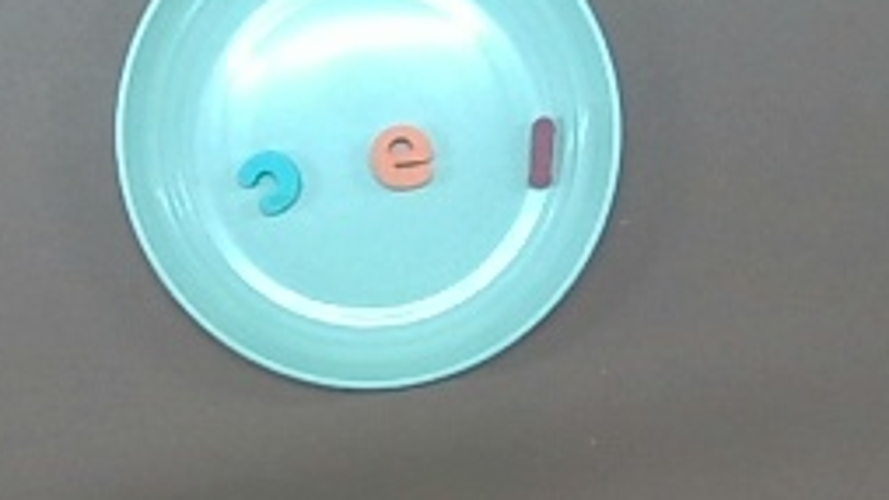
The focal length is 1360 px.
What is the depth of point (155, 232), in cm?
53.8
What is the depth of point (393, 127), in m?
0.55
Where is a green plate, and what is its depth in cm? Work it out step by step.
Pixel: (365, 120)
Edge pixels: (117, 132), (621, 132)
Apparent size = 621 - 117 = 504 px
Real size: about 19.8 cm
Depth = focal length * real size / apparent size = 1360 * 19.8 / 504 = 53.4 cm
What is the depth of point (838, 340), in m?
0.57
